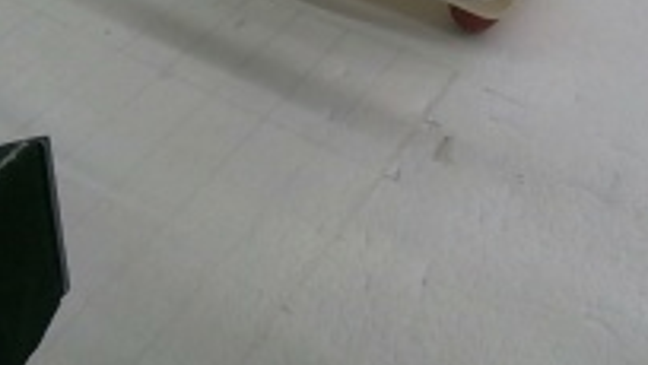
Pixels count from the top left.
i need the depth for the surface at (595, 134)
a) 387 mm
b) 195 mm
b) 195 mm
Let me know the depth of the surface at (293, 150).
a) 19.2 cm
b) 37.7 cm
a) 19.2 cm
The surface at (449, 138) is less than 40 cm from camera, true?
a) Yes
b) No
a) Yes
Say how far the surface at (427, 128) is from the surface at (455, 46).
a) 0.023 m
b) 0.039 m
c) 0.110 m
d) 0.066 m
b) 0.039 m
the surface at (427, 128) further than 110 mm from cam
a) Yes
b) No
a) Yes
